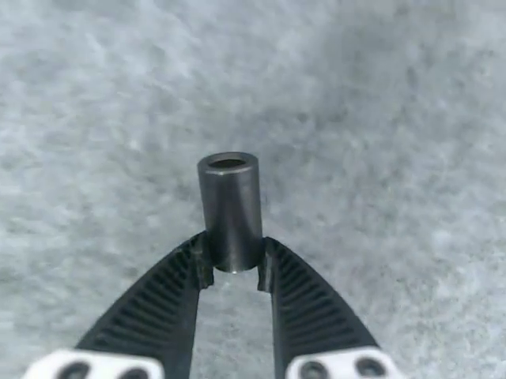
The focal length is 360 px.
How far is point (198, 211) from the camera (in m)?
0.14
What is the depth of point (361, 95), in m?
0.13
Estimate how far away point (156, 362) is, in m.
0.07
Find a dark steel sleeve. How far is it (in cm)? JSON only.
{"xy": [229, 179], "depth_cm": 10.1}
